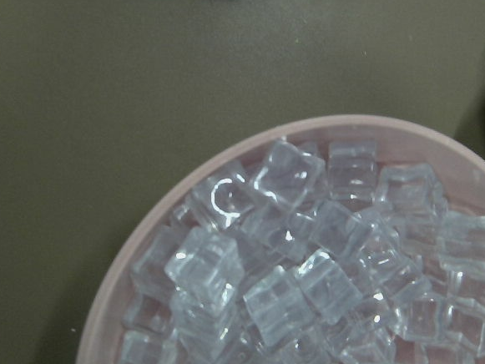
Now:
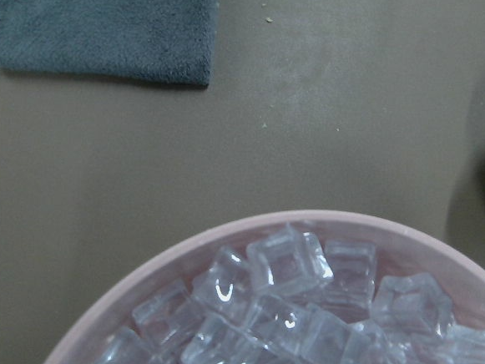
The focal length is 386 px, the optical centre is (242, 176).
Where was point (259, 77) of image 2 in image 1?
out of view
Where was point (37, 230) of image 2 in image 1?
[70, 123]
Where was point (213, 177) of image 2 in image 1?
[243, 87]
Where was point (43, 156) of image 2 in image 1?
[77, 48]
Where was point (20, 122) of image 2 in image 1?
[52, 9]
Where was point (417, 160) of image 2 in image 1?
[432, 90]
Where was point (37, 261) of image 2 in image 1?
[71, 153]
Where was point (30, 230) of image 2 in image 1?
[63, 122]
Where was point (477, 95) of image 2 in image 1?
out of view
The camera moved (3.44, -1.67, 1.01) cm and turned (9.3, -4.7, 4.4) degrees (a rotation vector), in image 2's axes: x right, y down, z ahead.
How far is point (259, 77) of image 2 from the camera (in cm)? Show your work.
Match in image 1: out of view, so can't triangulate
Estimated depth ≈ 23.8 cm
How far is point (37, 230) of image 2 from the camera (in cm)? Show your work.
Match in image 1: (70, 123)
Lens distortion: small
Without the rotation = (70, 123) rotated by (-9.3, 4.7, -4.4) degrees = (107, 198)
Parallax in x = 107 - 37 = 70 px
Pixels from centre = 107 - 242 = -135 px
Depth = (focal length * move right - pixels from centre * move ahead) / parallax = (386 * 3.44 - (-135) * 1.01) / 70 = (1327.84 - (-136.35)) / 70 = 1464.19 / 70 = 20.9 cm
